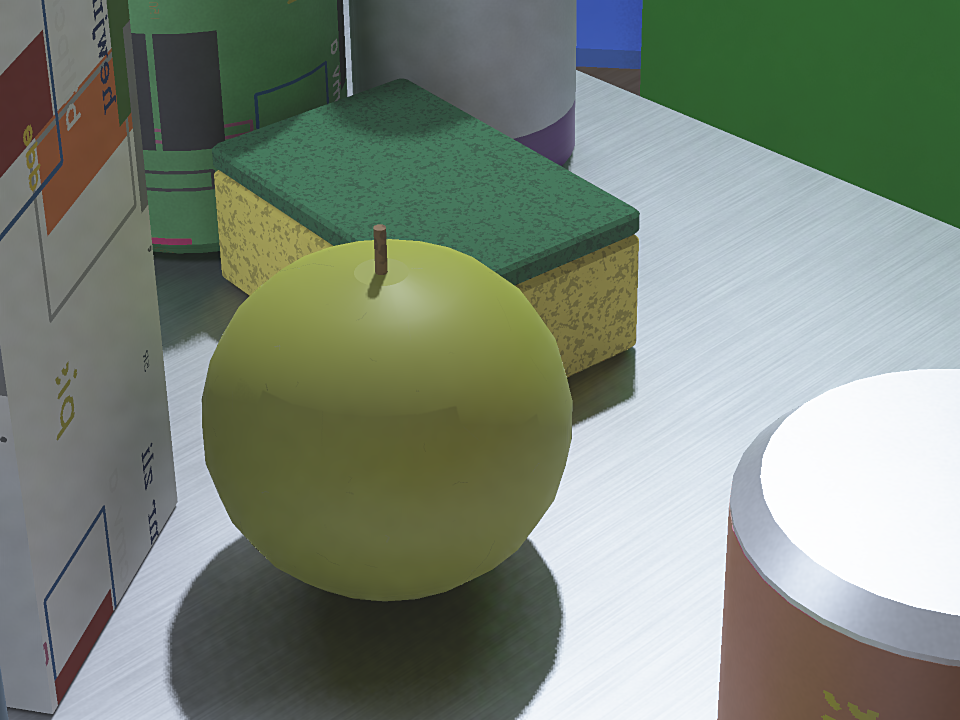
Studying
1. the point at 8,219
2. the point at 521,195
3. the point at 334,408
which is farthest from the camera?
the point at 521,195

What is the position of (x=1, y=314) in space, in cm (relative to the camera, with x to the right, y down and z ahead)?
(-8.5, -0.8, 42.6)

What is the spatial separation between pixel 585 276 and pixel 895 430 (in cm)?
22.5

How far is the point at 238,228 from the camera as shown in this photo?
59.6 cm

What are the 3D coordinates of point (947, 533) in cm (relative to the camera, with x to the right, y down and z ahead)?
(6.2, 2.3, 32.0)

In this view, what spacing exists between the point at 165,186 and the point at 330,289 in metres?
0.145

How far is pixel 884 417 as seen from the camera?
0.343 m

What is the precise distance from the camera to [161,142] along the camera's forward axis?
602 millimetres

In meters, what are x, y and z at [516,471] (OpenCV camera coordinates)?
(0.007, 0.022, 0.472)

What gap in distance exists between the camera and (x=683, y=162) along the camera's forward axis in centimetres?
66.4

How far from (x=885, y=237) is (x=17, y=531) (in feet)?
0.885

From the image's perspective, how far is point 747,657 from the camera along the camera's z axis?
331 millimetres

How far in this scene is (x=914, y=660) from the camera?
0.306m

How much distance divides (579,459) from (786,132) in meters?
0.622

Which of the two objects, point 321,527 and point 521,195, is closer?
point 321,527

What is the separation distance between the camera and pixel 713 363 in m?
0.579

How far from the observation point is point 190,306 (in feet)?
1.981

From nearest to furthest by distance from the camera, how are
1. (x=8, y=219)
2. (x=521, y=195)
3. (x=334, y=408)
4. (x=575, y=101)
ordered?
(x=8, y=219), (x=334, y=408), (x=521, y=195), (x=575, y=101)

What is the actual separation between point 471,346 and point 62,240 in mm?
81

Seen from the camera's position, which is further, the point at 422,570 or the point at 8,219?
the point at 422,570

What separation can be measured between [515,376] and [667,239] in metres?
0.166

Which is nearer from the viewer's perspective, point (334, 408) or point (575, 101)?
point (334, 408)

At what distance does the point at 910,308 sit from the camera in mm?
599
